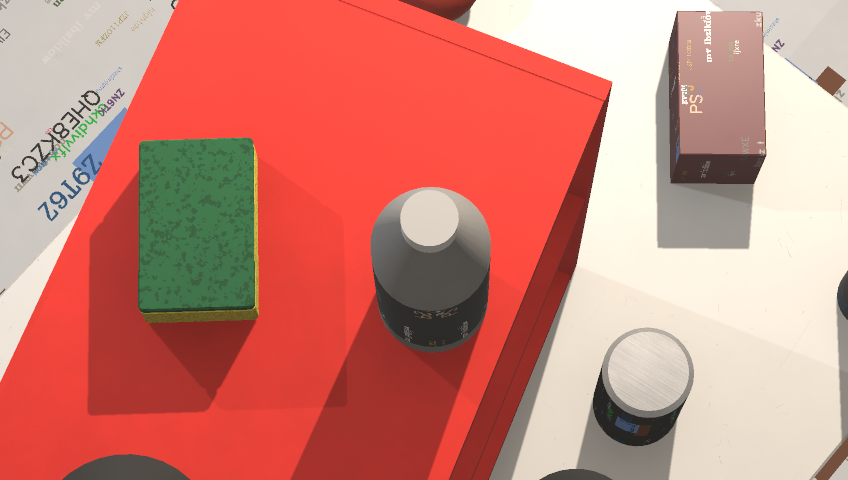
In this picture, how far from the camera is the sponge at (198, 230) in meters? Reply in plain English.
I'd say 1.31m.
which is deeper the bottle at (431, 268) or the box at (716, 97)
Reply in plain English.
I'd go with the box.
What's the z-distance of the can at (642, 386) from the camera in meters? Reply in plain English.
The camera is 1.62m from the can at (642, 386).
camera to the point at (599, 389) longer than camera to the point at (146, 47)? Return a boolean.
False
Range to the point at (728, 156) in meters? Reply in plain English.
Looks like 1.72m.
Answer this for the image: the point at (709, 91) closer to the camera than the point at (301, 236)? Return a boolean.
False
